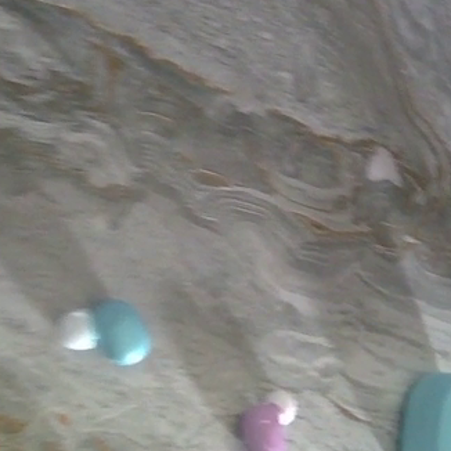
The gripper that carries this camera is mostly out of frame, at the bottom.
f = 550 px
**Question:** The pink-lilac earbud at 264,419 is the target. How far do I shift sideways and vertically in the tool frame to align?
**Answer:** Right 0.003 metres, then down 0.078 metres

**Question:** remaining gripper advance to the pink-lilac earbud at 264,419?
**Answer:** 0.080 metres

